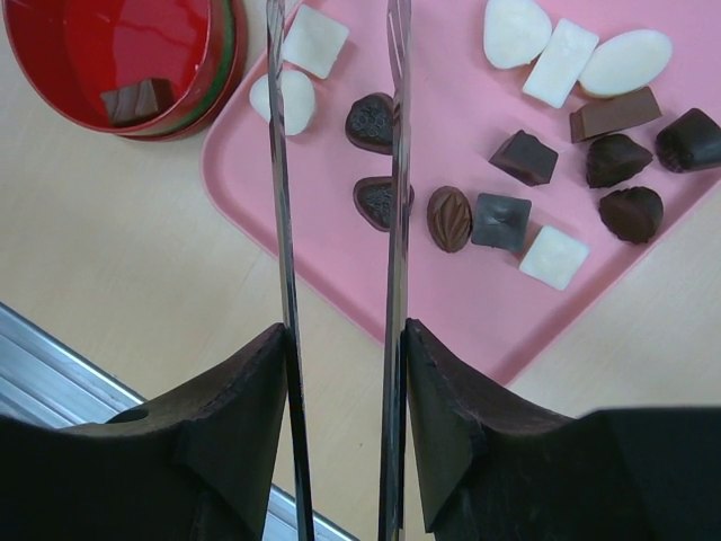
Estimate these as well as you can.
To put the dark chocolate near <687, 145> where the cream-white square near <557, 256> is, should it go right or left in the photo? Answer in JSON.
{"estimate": "left"}
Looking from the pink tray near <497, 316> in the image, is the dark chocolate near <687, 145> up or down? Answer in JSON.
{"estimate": "up"}
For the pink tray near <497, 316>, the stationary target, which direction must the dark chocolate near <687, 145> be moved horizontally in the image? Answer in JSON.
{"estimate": "left"}
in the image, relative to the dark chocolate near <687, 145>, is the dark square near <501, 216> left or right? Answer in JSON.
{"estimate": "left"}
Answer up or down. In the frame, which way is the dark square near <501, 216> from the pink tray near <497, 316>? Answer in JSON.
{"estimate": "up"}
